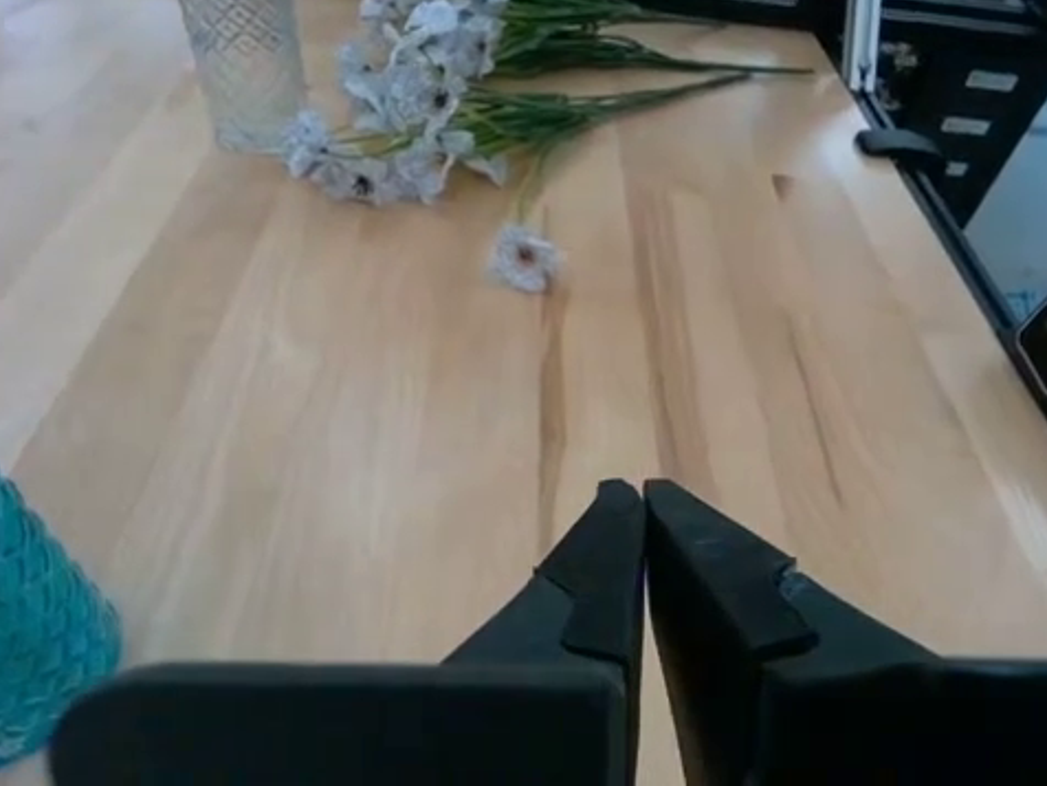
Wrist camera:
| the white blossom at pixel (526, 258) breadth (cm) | 3 |
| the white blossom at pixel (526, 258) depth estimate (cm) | 36 |
